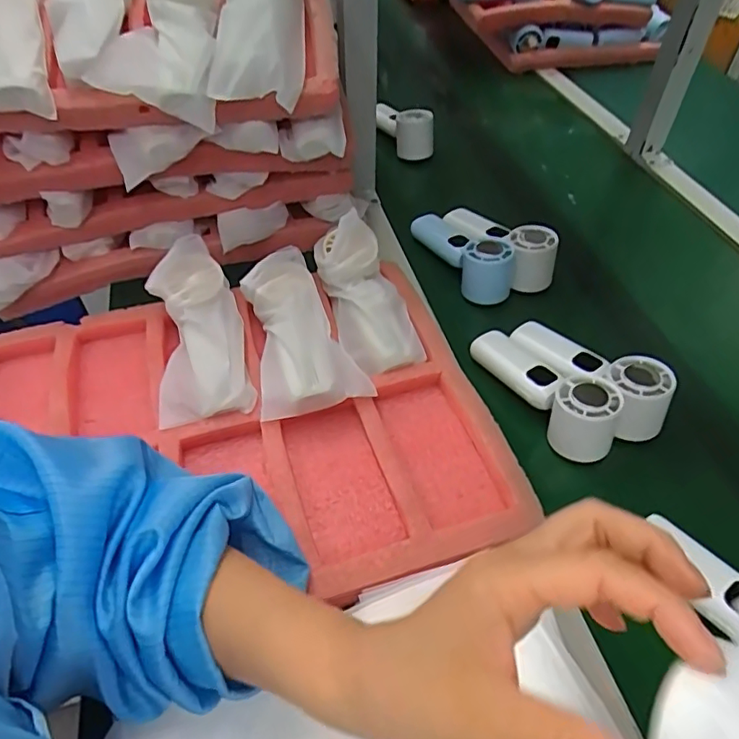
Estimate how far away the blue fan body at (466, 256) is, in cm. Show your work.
Opposite edges: (410, 230), (514, 271)
True span ≈ 12.7 cm
Apparent span = sqrt((514 - 410)^2 + (271 - 230)^2) = 112 px
Focal length ≈ 550 px
Distance = focal length * true span / apparent span = 550 * 12.7 / 112 = 62.4 cm
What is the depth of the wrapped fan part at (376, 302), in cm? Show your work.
Opposite edges: (341, 218), (402, 366)
True span ≈ 15.3 cm
Apparent span = sqrt((402 - 341)^2 + (366 - 218)^2) = 160 px
Distance = focal length * true span / apparent span = 550 * 15.3 / 160 = 52.6 cm
